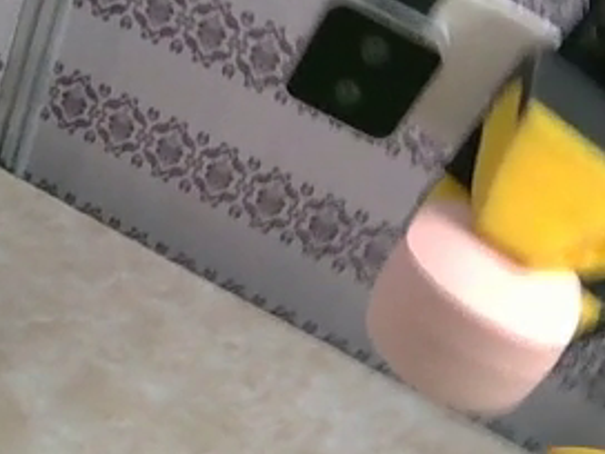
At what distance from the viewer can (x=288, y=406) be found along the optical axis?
72.4cm

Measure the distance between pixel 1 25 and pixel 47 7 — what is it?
0.054 meters

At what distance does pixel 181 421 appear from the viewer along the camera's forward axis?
2.145ft

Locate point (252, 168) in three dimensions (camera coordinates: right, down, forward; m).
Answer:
(-0.051, -0.060, 0.879)

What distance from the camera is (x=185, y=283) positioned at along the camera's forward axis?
2.703 feet

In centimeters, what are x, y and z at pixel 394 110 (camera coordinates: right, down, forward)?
(2.8, -3.7, 27.5)

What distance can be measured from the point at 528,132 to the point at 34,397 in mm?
496

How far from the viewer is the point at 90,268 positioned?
2.565ft

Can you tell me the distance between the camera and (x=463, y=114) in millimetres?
287

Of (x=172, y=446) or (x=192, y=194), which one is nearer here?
(x=172, y=446)

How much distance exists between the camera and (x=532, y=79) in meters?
0.217

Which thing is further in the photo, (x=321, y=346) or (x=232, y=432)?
(x=321, y=346)

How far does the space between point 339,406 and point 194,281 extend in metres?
0.184

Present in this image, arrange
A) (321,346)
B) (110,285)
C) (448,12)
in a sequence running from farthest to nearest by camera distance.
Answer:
(321,346) > (110,285) > (448,12)

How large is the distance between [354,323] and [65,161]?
356mm

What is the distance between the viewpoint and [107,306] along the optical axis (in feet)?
2.440

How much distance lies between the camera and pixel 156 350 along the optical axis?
28.24 inches

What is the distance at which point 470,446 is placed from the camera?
0.776 m

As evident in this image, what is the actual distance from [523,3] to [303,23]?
19.7cm

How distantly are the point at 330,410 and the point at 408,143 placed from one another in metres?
0.255

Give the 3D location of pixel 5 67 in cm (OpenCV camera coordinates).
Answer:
(-31.4, -16.8, 89.2)

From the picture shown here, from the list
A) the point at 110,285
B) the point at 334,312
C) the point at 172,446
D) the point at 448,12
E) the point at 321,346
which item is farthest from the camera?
the point at 334,312
